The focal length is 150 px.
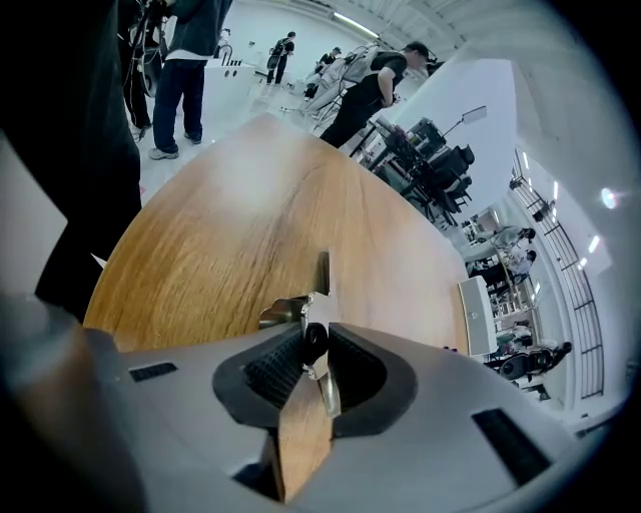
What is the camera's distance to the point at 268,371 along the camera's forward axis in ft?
0.210

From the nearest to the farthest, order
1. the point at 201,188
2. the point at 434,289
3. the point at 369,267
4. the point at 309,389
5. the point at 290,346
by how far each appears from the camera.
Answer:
the point at 290,346 < the point at 309,389 < the point at 201,188 < the point at 369,267 < the point at 434,289

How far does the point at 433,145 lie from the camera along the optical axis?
155.3 centimetres

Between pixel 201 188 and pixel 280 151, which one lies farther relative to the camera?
pixel 280 151

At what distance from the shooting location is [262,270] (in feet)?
0.490

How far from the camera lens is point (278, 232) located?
0.579 feet

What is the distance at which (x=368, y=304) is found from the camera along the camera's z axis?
0.195 m

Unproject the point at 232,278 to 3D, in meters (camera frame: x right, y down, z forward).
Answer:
(-0.083, 0.024, 0.132)

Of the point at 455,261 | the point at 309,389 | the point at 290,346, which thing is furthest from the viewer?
the point at 455,261

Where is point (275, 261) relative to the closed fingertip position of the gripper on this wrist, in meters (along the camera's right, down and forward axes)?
(-0.041, -0.044, 0.054)

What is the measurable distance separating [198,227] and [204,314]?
8.7 cm

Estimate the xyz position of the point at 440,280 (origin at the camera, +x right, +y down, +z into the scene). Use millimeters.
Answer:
(318, 72, 334)

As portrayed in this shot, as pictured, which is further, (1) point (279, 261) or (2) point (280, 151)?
(2) point (280, 151)

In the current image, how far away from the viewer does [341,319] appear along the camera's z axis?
16.8 centimetres

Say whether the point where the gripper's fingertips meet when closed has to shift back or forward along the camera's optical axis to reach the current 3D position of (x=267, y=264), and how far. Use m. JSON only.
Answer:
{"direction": "forward", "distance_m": 0.048}

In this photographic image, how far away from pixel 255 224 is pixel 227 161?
120 mm

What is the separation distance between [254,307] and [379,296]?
16.9 cm

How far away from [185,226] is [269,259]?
97 millimetres

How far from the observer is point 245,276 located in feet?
0.454

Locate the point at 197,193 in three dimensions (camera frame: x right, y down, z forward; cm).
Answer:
(-14.4, -7.0, 14.4)

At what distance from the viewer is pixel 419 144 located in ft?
4.453

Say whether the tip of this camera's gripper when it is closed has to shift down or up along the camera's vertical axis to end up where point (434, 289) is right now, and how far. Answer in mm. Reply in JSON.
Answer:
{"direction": "down", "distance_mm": 32}

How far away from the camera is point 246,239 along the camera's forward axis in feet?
0.505

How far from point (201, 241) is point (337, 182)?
253mm

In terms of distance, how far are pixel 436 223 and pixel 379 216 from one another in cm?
261.0

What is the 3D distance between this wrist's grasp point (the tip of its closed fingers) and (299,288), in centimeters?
5.7

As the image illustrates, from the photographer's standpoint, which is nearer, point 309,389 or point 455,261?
point 309,389
